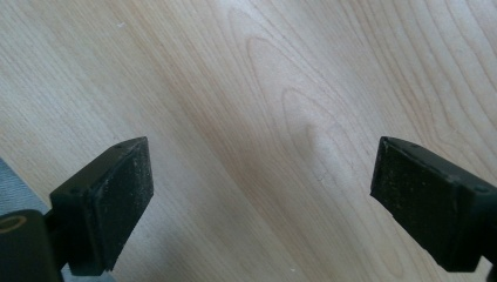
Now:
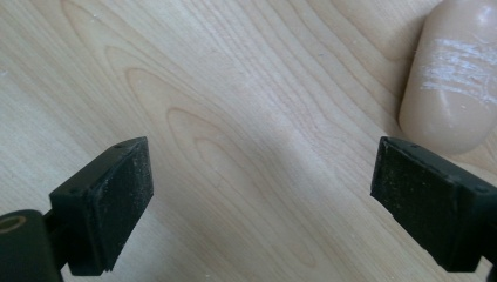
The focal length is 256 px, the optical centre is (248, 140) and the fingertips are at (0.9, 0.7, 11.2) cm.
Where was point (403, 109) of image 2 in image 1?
out of view
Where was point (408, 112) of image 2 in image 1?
out of view
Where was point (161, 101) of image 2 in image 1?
[278, 77]
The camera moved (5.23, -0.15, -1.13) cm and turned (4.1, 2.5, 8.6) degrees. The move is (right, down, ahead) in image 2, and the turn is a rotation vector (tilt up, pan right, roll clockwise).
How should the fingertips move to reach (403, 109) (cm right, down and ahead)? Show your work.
Match in image 1: out of view, so can't triangulate
Depth ≈ 14.5 cm
Right of the camera = (x - centre x) × depth / focal length = (403 - 248) × 14.5 / 256 = 8.8 cm
Down from the camera = (y - centre y) × depth / focal length = (109 - 140) × 14.5 / 256 = -1.8 cm
From the fingertips = (right, down, depth) - fingertips = (8.8, -1.8, 14.5) - (0.9, 0.7, 11.2) = (7.9, -2.5, 3.3) cm
Would closing now pinch that exact spot? no
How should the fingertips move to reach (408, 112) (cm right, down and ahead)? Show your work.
Match in image 1: out of view, so can't triangulate
Depth ≈ 14.2 cm
Right of the camera = (x - centre x) × depth / focal length = (408 - 248) × 14.2 / 256 = 8.9 cm
Down from the camera = (y - centre y) × depth / focal length = (112 - 140) × 14.2 / 256 = -1.6 cm
From the fingertips = (right, down, depth) - fingertips = (8.9, -1.6, 14.2) - (0.9, 0.7, 11.2) = (8.0, -2.3, 3.0) cm
Would closing now pinch that exact spot? no
